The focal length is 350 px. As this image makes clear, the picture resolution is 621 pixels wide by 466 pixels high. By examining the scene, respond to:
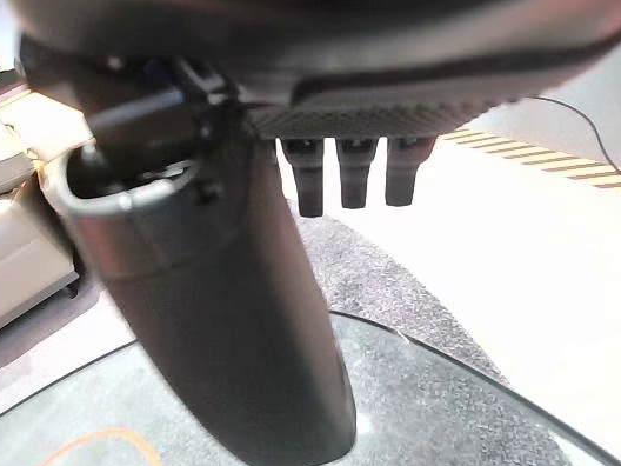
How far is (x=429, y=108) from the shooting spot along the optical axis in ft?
0.198

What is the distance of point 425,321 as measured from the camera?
0.540m

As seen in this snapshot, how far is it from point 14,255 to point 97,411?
3.500 feet

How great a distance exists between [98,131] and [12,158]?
1.309m

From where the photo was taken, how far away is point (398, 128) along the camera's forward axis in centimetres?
6.9

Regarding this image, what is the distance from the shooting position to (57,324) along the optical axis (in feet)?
3.335

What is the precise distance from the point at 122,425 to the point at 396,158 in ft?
0.647

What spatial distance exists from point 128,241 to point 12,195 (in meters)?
1.269

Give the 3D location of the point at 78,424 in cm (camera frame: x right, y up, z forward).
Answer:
(-13.4, -11.0, 20.6)

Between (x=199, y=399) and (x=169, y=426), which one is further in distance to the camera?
(x=169, y=426)

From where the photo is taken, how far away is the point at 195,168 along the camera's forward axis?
0.150 feet

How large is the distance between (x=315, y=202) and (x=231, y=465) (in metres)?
0.121

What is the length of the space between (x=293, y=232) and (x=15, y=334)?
1322 millimetres

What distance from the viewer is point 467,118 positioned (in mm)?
65

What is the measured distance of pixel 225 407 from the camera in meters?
0.057

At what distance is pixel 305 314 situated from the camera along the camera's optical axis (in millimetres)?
60

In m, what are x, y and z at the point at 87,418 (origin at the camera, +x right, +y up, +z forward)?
(-0.128, -0.107, 0.206)

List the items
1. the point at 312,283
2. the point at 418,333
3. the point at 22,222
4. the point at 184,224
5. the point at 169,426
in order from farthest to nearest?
the point at 22,222 → the point at 418,333 → the point at 169,426 → the point at 312,283 → the point at 184,224

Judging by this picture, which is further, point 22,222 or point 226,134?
point 22,222

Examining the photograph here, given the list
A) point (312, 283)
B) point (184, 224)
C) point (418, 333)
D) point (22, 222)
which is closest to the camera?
point (184, 224)

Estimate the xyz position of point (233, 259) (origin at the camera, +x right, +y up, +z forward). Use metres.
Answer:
(-0.010, -0.004, 0.048)

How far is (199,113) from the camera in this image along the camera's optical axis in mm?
50
